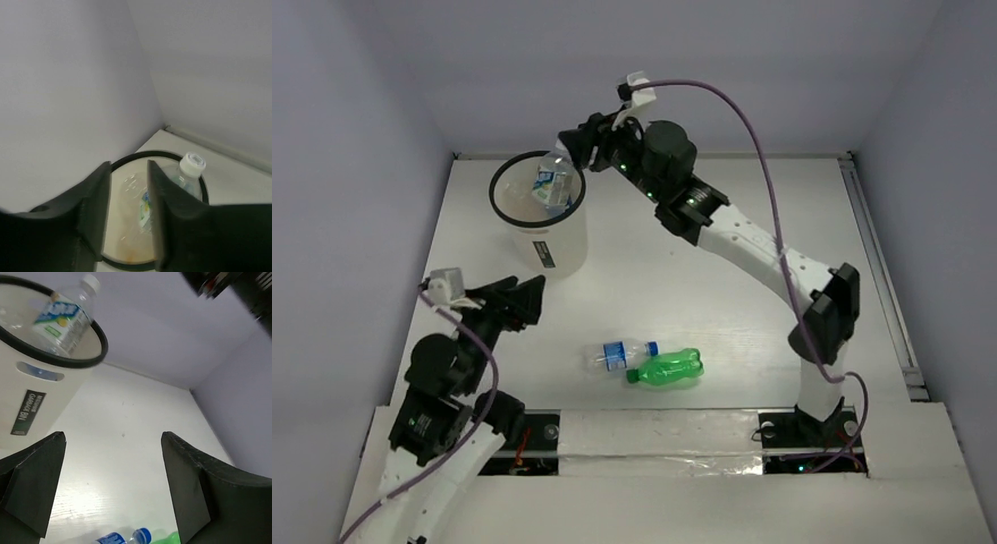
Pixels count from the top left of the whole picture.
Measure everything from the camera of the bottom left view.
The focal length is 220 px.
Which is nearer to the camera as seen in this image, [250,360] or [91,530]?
[91,530]

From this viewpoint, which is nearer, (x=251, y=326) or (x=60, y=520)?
(x=60, y=520)

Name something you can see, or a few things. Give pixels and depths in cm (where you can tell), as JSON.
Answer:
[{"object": "blue-capped bottle", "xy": [119, 538]}, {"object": "bin", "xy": [1, 402], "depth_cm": 31.3}]

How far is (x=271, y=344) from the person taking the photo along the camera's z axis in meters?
0.90

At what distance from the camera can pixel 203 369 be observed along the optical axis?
3.488ft

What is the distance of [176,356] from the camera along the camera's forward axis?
0.95 metres

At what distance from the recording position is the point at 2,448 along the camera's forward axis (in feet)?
1.30

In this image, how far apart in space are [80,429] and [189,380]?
27.86 inches

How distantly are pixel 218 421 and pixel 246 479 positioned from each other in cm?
100.6

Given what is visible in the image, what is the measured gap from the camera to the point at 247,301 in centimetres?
25.9

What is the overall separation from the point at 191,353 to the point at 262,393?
1.035ft

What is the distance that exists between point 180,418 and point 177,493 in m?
0.77

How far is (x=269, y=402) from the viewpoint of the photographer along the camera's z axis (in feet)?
2.85

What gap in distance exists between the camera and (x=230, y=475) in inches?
3.03

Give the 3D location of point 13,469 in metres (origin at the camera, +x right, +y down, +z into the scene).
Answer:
(-0.045, 0.023, 0.078)

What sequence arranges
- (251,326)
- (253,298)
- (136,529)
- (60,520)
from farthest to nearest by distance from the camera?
(251,326) > (136,529) > (60,520) > (253,298)

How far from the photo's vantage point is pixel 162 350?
905 millimetres

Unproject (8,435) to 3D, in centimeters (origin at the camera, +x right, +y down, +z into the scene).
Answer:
(-22.2, 4.9, 37.0)
